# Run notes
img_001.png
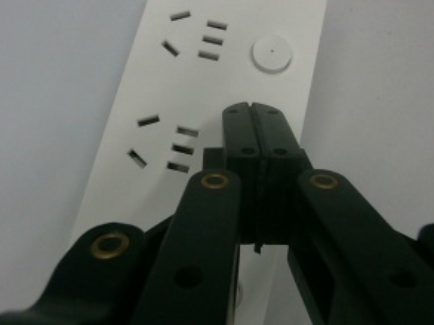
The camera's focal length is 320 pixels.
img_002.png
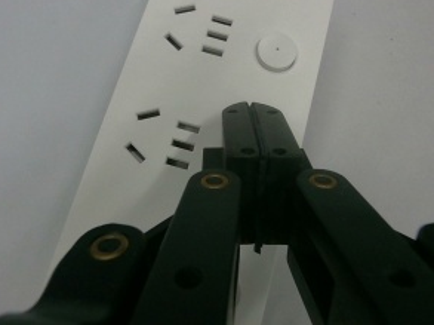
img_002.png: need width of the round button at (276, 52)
Approx. 0.015m.

